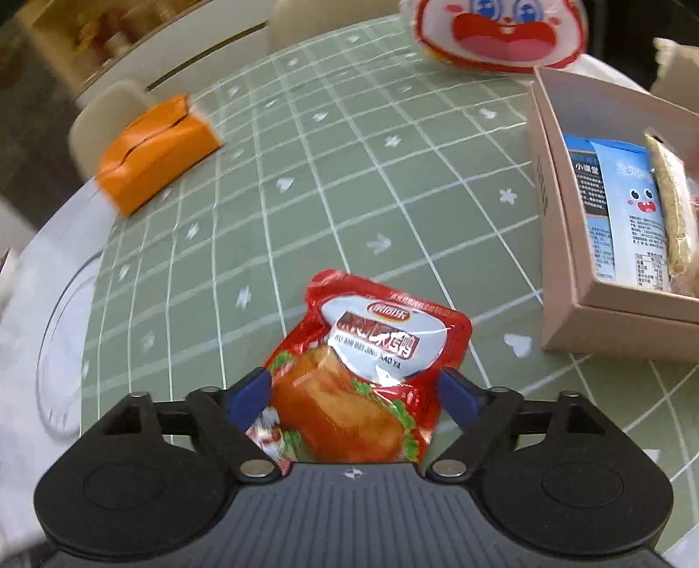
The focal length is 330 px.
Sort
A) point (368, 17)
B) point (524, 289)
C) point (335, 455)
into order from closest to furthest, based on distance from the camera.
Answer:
1. point (335, 455)
2. point (524, 289)
3. point (368, 17)

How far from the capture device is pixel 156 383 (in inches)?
8.07

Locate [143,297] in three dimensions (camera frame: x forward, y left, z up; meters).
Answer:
(0.252, 0.190, -0.001)

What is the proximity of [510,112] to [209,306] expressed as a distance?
0.310 meters

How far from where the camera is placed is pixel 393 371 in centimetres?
13.3

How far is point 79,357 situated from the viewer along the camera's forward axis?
0.252 m

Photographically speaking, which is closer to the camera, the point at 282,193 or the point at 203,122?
the point at 282,193

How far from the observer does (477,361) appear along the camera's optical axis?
15.9 cm

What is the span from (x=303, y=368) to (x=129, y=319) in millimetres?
214

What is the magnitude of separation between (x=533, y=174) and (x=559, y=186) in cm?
8.4

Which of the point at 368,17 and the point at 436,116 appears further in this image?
the point at 368,17

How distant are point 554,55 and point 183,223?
1.434 ft

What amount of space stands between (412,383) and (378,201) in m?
0.142

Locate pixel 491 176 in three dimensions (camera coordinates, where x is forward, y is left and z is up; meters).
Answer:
(0.212, -0.102, 0.087)

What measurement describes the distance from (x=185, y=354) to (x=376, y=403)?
6.05 inches

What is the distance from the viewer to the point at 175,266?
25.6cm

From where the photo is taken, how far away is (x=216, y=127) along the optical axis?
0.369 metres

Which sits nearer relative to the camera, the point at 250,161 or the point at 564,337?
the point at 564,337

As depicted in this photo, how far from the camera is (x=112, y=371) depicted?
0.223m

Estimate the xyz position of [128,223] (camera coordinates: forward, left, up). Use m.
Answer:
(0.327, 0.277, 0.090)

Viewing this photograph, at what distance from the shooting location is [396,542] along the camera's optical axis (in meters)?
0.038

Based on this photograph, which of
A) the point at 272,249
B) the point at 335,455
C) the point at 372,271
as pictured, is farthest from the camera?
the point at 272,249

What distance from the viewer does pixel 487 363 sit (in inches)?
6.16
